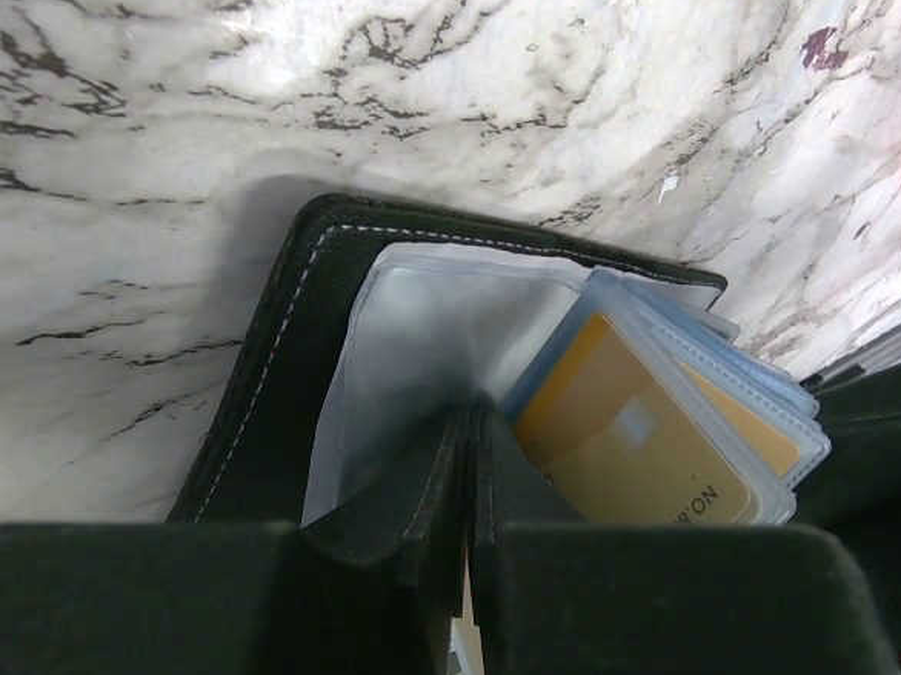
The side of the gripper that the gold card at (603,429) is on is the right.
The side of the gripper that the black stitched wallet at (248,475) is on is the left.
